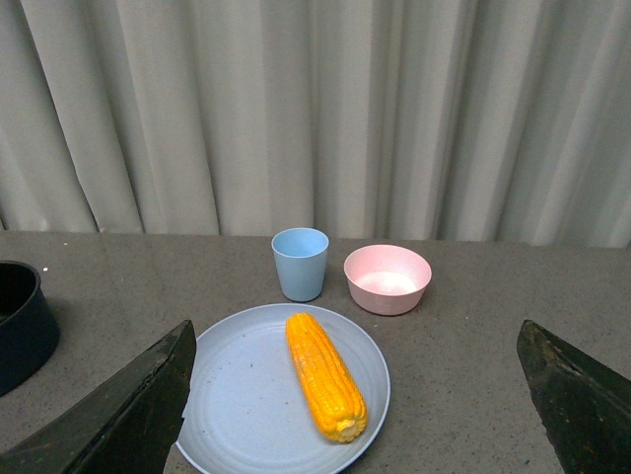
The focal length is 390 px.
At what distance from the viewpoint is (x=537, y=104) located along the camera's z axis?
1.992 feet

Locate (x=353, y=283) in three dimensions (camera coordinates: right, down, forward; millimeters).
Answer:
(49, 55, 513)

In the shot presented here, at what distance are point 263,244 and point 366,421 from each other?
0.389 meters

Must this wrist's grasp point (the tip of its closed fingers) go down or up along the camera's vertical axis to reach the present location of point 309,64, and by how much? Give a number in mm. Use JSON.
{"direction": "up", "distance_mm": 277}

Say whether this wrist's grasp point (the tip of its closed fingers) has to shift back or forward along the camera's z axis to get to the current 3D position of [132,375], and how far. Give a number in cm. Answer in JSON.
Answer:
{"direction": "back", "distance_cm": 2.4}

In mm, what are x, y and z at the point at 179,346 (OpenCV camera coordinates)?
(-31, 24, 89)

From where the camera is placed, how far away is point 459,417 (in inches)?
15.44

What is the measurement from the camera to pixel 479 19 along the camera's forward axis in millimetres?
553

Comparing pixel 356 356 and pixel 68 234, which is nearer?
pixel 356 356

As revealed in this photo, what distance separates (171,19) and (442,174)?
0.462m

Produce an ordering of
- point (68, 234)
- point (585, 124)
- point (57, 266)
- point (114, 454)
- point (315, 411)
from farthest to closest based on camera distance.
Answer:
point (68, 234), point (57, 266), point (585, 124), point (315, 411), point (114, 454)

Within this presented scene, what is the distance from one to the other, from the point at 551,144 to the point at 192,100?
0.556 m

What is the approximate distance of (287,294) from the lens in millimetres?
546

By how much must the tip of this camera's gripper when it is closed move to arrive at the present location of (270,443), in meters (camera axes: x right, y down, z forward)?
(-0.050, 0.167, 0.267)

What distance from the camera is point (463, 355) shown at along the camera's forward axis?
46.3 centimetres

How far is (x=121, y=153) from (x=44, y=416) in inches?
15.74

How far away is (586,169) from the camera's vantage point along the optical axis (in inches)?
24.81

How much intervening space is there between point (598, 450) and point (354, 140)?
58.1cm

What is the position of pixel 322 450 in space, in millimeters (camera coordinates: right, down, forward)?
(7, 192, 360)

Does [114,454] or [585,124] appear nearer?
[114,454]

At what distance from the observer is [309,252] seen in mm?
566

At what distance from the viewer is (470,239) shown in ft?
2.326

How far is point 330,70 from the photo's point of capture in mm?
578

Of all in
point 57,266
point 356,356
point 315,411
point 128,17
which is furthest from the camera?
point 57,266

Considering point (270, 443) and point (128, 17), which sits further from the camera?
point (128, 17)

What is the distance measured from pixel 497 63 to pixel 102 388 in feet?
2.102

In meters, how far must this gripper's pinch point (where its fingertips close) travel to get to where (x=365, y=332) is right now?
0.363
